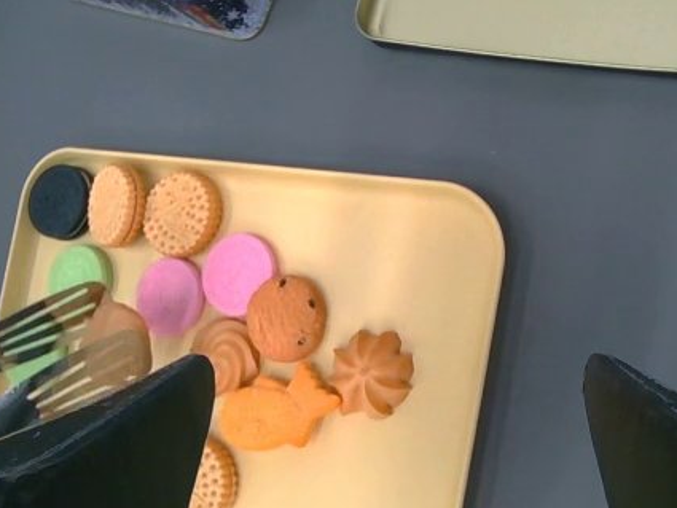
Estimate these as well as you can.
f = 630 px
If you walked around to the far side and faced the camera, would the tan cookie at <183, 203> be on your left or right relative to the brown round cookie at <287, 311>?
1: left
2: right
2
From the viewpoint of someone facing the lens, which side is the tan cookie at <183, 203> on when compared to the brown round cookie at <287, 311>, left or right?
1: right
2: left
1
